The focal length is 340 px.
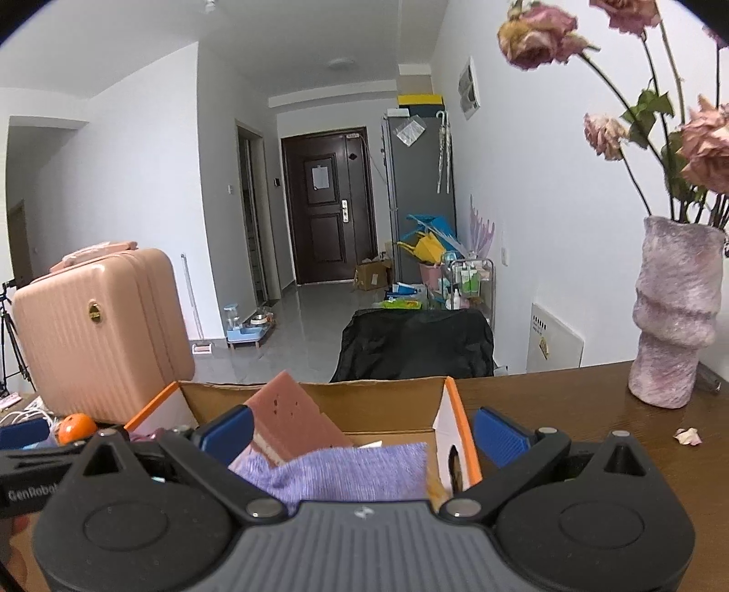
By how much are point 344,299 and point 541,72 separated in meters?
3.258

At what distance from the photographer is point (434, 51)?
2322 millimetres

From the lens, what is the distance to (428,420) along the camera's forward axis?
0.355 metres

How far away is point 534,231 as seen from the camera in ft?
3.928

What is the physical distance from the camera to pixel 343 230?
4479 mm

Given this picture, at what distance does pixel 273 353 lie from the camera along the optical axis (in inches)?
103.89

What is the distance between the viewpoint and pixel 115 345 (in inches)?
12.88

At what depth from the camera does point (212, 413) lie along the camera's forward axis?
1.251ft

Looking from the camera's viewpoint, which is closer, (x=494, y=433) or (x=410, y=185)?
(x=494, y=433)

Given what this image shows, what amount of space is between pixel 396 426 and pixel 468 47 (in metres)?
2.169

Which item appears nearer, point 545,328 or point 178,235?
point 545,328

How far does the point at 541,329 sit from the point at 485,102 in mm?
1244

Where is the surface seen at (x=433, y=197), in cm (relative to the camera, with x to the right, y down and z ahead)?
(56.9, -109.4, 264.0)

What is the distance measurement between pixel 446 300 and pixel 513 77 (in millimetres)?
1392

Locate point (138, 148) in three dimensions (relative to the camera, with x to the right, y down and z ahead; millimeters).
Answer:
(-1929, -1537, 2098)

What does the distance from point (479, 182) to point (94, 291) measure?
6.763 feet

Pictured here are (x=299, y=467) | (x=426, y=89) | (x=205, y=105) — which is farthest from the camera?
(x=426, y=89)

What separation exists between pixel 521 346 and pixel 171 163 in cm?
277.1

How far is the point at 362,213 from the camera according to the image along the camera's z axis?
4390mm

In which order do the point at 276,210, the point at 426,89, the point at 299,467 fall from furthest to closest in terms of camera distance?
the point at 276,210 → the point at 426,89 → the point at 299,467

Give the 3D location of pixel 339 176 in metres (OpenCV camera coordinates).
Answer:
(-0.353, -2.044, 4.212)

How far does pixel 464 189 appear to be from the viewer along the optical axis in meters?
2.241

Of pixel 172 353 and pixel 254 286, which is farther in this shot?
pixel 254 286
